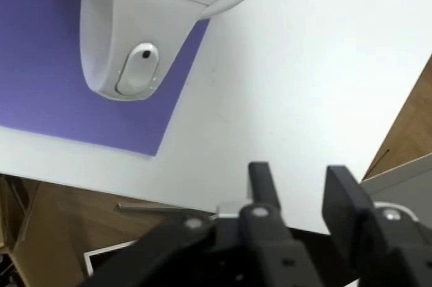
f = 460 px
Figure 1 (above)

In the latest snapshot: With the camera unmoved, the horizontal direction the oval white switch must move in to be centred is right.
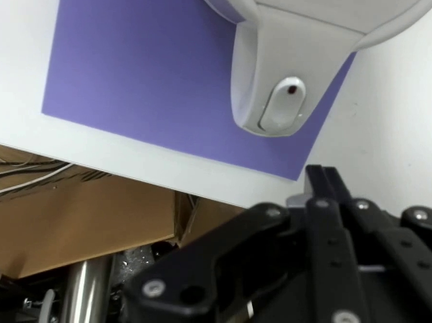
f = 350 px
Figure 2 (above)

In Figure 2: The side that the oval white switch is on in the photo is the right.
